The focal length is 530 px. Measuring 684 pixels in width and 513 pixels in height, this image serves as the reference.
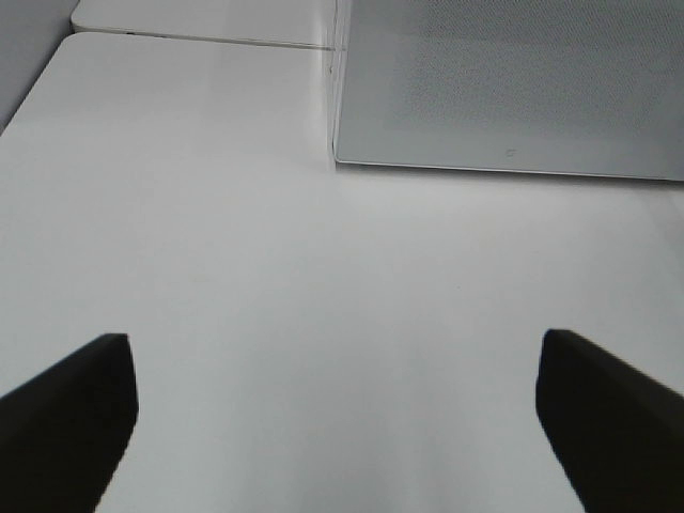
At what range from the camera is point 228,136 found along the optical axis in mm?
521

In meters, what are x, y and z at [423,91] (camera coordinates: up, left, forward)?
(0.112, -0.066, 0.417)

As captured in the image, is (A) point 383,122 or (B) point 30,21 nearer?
(A) point 383,122

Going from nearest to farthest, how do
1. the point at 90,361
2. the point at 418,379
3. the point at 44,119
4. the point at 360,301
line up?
the point at 90,361, the point at 418,379, the point at 360,301, the point at 44,119

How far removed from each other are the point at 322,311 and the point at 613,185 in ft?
1.01

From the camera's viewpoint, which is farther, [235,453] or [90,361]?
[235,453]

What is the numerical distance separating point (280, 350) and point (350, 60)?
0.22m

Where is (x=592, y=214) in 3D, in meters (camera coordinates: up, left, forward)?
(0.017, -0.225, 0.474)

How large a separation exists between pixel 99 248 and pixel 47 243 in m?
0.04

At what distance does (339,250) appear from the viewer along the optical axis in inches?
17.13

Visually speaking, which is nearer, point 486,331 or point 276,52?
point 486,331

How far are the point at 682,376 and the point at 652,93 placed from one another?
215mm

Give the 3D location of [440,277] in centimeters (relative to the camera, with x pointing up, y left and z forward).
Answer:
(-3.5, -7.9, 41.6)

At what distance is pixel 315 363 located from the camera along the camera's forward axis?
366 millimetres

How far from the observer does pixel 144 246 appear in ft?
1.39

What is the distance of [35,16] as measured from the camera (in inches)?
22.09

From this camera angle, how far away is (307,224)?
0.45 metres

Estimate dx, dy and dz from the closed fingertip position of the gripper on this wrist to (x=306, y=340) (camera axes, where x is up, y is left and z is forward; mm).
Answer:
(-45, 24, 256)

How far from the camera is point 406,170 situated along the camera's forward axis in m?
0.50

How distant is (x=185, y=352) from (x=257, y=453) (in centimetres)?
8.7

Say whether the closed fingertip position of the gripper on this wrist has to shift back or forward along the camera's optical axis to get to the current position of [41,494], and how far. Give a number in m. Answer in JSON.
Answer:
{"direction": "back", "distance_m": 0.037}

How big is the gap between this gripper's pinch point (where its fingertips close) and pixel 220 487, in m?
0.23

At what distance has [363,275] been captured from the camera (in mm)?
420

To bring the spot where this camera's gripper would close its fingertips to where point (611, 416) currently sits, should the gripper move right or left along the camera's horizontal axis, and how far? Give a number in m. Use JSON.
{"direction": "right", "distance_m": 0.048}

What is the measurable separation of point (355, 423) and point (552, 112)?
0.29 m

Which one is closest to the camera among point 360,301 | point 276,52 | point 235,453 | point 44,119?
point 235,453

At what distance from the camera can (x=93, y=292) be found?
0.39 m
